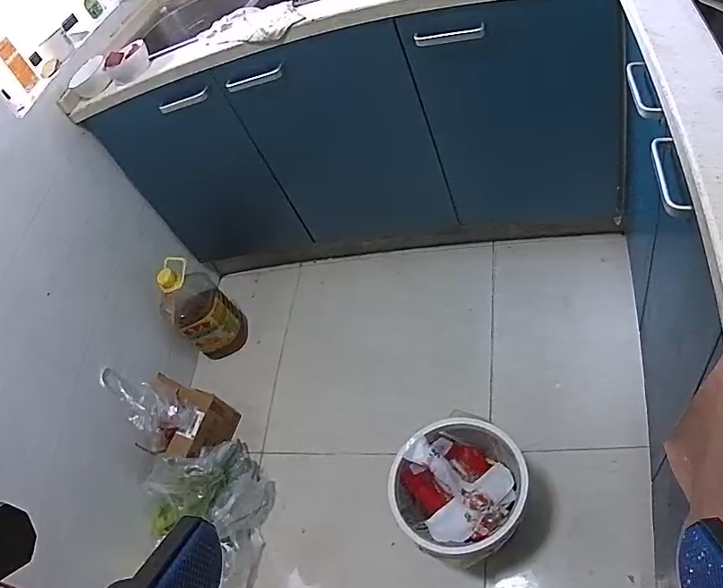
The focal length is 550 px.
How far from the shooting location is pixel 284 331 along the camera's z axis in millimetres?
1576

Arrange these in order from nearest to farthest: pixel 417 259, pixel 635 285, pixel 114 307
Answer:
pixel 635 285 → pixel 114 307 → pixel 417 259

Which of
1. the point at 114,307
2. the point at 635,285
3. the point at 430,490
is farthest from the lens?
the point at 114,307

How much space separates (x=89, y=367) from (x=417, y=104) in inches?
37.99

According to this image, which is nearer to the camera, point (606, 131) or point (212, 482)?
point (606, 131)

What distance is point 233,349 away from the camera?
1593 millimetres

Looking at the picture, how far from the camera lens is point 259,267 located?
172.7 cm

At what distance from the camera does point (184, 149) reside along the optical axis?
1.30m

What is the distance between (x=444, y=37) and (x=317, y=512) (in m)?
1.07

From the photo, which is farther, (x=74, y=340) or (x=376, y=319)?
(x=376, y=319)

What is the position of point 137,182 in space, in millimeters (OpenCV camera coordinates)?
(-624, -318, 1418)

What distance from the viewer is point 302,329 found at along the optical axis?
5.086 ft

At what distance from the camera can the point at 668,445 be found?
0.55 meters

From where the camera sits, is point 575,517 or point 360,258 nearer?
point 575,517

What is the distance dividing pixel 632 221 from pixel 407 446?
71.4 cm

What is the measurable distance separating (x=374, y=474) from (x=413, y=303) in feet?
1.54

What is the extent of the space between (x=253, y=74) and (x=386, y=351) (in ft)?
2.47

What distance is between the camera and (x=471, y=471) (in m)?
0.99

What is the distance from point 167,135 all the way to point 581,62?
94.2 cm

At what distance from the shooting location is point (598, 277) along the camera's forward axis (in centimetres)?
130.8

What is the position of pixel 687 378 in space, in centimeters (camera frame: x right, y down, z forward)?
(41.3, 10.0, 60.8)

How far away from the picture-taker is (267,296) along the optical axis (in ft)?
5.49

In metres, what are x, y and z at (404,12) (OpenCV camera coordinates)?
(0.061, -0.526, 0.929)
